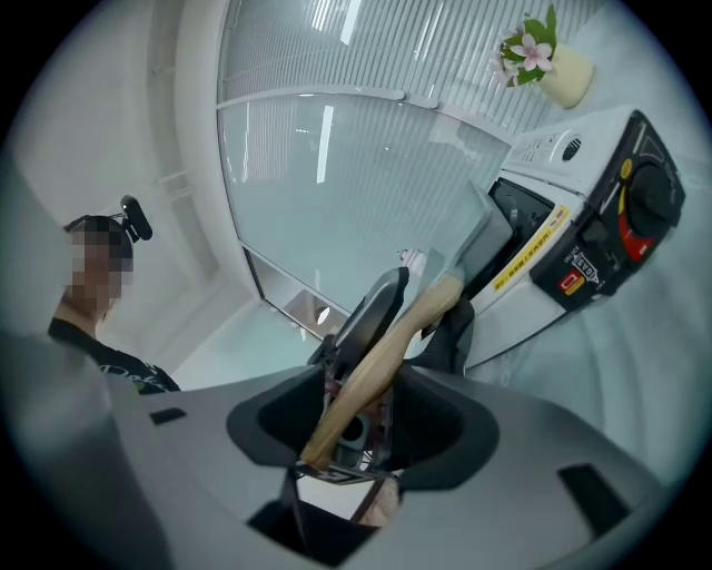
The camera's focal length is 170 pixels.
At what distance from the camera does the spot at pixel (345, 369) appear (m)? 0.14
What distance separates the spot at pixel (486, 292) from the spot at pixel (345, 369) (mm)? 144
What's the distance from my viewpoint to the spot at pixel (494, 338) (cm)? 13
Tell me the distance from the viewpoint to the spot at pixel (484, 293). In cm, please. 13
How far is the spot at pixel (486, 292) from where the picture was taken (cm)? 13
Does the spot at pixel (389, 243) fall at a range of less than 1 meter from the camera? Yes
